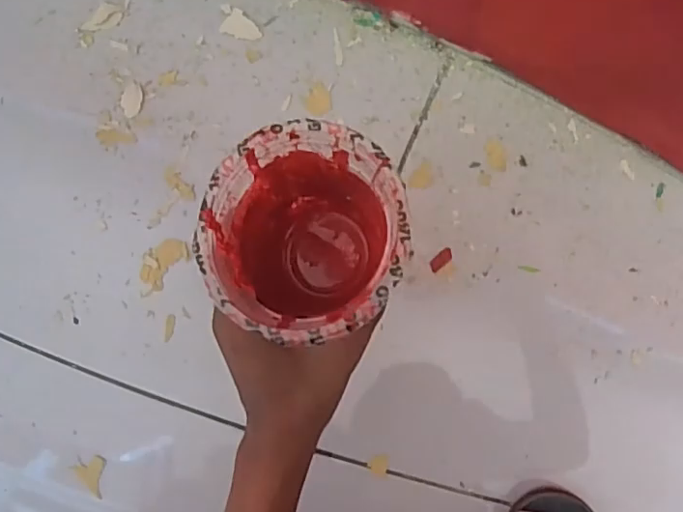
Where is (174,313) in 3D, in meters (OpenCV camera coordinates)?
(-0.124, 0.038, 0.426)

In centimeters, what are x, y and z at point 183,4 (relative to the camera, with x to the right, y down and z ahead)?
(-13.6, -20.0, 43.7)

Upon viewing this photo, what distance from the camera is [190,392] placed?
426 mm

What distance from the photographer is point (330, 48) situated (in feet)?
1.457

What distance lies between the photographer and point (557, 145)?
0.458 m

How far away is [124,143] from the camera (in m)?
0.429

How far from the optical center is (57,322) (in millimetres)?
423

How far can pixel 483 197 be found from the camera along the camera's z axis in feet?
1.483

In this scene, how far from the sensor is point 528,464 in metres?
0.705

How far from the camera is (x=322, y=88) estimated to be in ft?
1.450

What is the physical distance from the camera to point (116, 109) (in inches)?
16.82
